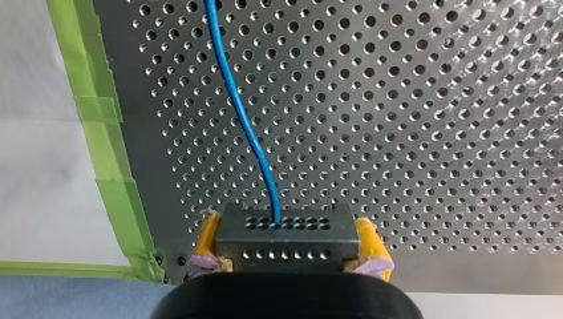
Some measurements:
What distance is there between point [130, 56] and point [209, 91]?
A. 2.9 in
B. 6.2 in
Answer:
A
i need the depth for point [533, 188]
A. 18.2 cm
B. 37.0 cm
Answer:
B
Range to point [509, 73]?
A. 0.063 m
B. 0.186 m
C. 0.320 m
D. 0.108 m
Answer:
C
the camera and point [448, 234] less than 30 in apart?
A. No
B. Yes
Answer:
B
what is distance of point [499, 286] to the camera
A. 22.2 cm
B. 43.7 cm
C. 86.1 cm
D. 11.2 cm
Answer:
B
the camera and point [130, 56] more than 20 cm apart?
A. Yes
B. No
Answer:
A
